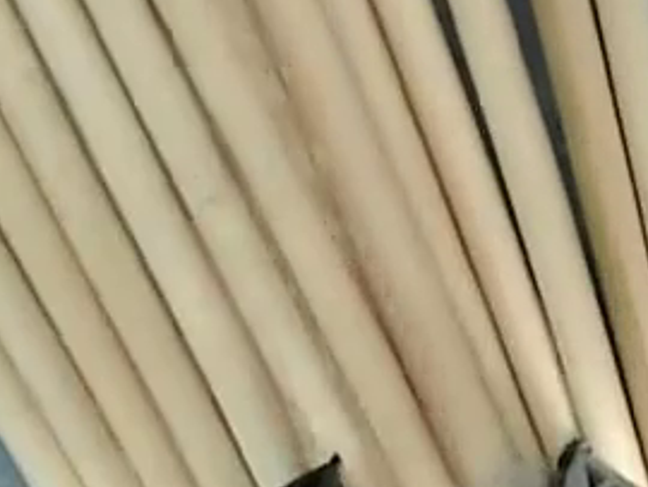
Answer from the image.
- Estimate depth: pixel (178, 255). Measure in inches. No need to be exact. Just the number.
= 5
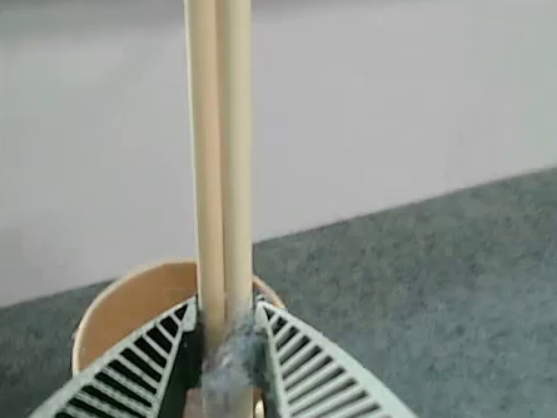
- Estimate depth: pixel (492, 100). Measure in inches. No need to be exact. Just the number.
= 19
